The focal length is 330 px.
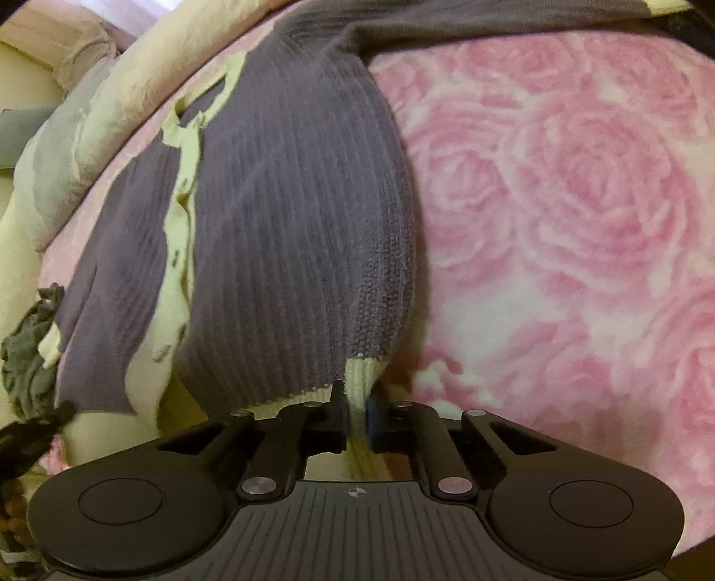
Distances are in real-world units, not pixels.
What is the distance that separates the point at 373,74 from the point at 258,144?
0.12 meters

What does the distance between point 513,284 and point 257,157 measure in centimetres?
22.3

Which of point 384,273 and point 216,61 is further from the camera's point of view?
point 216,61

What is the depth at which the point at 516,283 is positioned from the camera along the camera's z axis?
15.3cm

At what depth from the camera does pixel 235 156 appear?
0.898 feet

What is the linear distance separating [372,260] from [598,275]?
114mm

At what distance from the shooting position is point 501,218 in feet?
0.53

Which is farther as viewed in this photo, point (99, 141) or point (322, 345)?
point (99, 141)

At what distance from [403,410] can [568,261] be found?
0.387 ft

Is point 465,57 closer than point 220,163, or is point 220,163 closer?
point 465,57

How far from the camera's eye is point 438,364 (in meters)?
0.17

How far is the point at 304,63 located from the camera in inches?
10.40

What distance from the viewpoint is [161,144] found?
0.39m

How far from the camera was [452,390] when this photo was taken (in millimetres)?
160

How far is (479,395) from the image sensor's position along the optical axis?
0.502ft

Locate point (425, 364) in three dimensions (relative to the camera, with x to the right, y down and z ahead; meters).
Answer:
(0.038, 0.030, 0.169)

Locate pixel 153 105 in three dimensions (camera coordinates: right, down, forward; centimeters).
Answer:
(-40.8, -40.9, 49.6)

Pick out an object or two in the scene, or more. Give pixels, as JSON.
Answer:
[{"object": "dark green crumpled garment", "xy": [31, 358]}]
